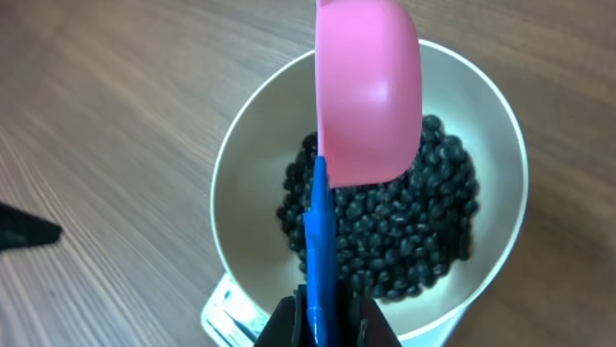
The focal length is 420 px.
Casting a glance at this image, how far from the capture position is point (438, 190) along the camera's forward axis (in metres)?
0.24

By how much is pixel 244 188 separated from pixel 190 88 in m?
0.20

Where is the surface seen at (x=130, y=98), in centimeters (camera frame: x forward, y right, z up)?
(45.4, -19.0, 8.1)

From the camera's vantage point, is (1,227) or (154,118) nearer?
(1,227)

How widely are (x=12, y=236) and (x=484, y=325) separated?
10.77 inches

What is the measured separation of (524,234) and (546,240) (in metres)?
0.01

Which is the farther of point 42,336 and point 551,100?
point 42,336

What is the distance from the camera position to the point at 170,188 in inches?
15.44

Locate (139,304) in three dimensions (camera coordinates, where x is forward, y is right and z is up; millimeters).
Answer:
(364, -144, -112)

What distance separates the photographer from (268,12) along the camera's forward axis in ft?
1.37

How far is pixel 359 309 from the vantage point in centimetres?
8.4

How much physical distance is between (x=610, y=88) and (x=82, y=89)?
522 mm

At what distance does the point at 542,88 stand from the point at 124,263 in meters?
0.38

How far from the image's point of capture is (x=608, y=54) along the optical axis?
0.28 metres

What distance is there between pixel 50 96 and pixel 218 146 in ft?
0.89

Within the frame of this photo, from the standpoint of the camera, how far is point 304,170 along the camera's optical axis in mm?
284

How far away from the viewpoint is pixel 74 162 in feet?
1.50

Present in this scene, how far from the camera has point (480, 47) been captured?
1.037 ft

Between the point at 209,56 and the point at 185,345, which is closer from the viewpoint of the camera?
the point at 185,345

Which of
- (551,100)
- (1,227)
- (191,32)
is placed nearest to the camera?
(1,227)

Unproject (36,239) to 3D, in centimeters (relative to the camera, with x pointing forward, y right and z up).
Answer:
(22.5, -14.2, -3.4)

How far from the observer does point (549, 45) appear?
0.29 meters

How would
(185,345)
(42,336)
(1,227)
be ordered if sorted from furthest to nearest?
(42,336), (185,345), (1,227)
